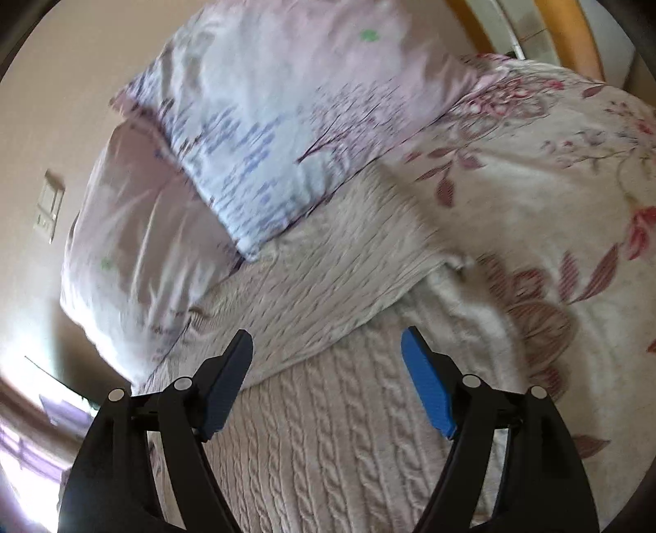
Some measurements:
For this image, is point (220, 83) less than 43 centimeters away from the camera?
Yes.
How far is point (233, 329) from where the picture was taken, in centimetres? No need to be exact.
29 centimeters.
Point (359, 361) or point (473, 436): which one is farther away from the camera?
Point (359, 361).
I need to know which is nearer the camera, point (480, 110) or point (121, 213).
Point (480, 110).
